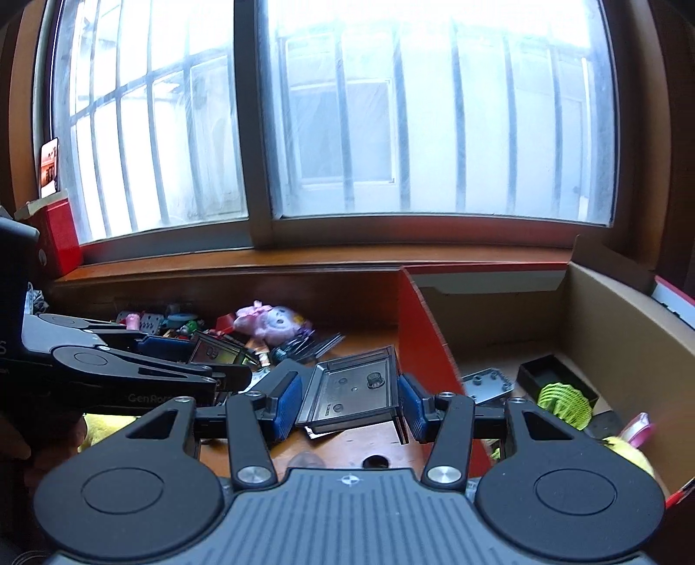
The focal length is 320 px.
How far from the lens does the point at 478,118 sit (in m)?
0.551

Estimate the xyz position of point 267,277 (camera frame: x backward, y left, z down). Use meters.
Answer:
(-0.473, 0.129, -0.044)

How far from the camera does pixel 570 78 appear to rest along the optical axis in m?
0.464

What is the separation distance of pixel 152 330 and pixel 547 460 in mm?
576

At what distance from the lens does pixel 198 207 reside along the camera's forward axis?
689 mm

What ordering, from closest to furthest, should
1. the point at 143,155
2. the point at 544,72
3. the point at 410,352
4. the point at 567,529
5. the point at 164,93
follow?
1. the point at 567,529
2. the point at 410,352
3. the point at 544,72
4. the point at 164,93
5. the point at 143,155

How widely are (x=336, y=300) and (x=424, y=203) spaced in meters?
0.316

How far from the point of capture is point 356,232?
53.9cm

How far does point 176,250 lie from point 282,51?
18.43 inches

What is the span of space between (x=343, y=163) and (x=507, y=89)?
0.390m

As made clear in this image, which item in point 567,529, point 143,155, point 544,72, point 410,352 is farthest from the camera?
point 143,155

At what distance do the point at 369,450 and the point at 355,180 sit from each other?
1.731ft

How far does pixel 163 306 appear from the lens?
0.514m

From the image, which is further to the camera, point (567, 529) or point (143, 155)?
point (143, 155)

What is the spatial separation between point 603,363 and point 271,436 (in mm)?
396

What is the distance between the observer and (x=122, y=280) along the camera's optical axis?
0.506 m

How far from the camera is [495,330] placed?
0.415 metres

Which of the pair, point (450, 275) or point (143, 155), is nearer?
point (450, 275)

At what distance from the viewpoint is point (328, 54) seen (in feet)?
1.680

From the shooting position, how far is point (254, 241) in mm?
559

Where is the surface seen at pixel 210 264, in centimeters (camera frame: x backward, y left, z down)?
(-50.6, 24.2, -7.1)

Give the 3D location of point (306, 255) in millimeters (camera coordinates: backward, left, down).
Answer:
(-504, 74, -79)

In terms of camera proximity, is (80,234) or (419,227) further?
(80,234)
